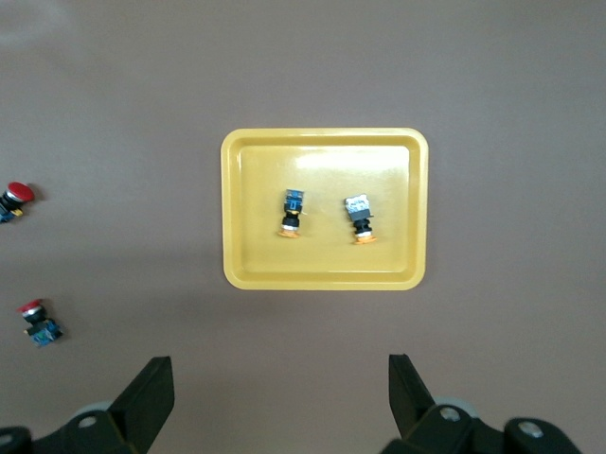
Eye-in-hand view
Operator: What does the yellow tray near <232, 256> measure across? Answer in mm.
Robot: 333 mm
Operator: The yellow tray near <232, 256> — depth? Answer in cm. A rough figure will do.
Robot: 62 cm
